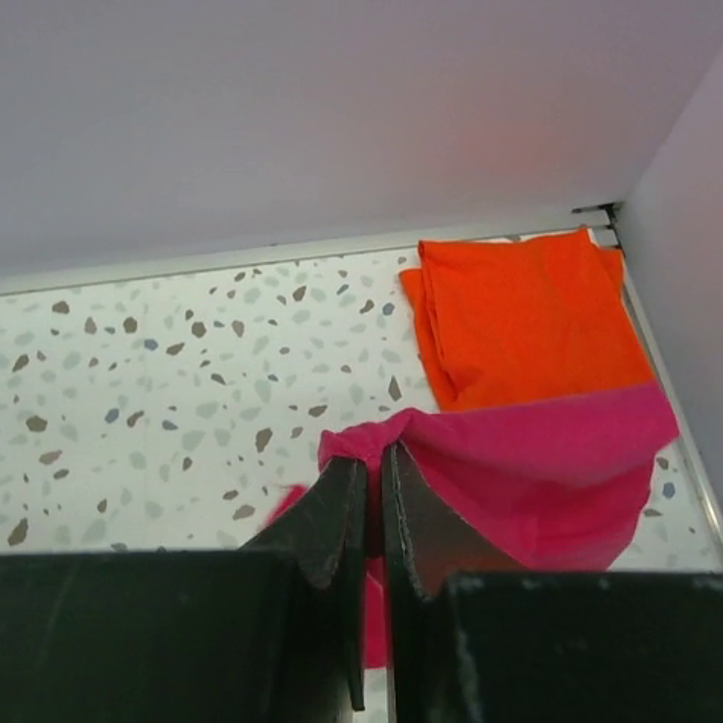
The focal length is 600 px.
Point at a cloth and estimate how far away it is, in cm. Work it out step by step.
Pixel: (521, 323)
Endpoints: (416, 330), (619, 299)
Size in pixels = √((619 - 416)² + (330 - 299)²) = 205 px
Real size ≈ 21.1 cm
Depth = focal length × real size / size in pixels = 600 × 21.1 / 205 = 61.8 cm
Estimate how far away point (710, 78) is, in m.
0.55
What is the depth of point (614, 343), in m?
0.59
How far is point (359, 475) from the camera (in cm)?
11.2
